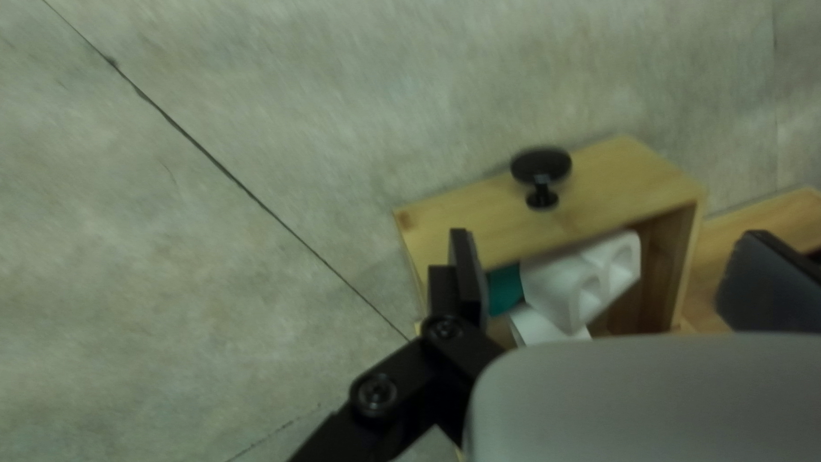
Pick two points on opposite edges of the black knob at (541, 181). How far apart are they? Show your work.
Physical span: about 3.3 cm
Edges: (541, 146), (541, 209)
Span in pixels = 209 - 146 = 63 px
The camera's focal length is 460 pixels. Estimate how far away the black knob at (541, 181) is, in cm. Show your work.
Depth = focal length * physical span / span in pixels = 460 * 3.3 / 63 = 24.1 cm
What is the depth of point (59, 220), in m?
0.233
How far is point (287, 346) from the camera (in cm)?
32.9
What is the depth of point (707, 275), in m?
0.318
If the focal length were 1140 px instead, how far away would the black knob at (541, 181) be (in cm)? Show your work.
Depth = focal length * physical span / span in pixels = 1140 * 3.3 / 63 = 59.7 cm
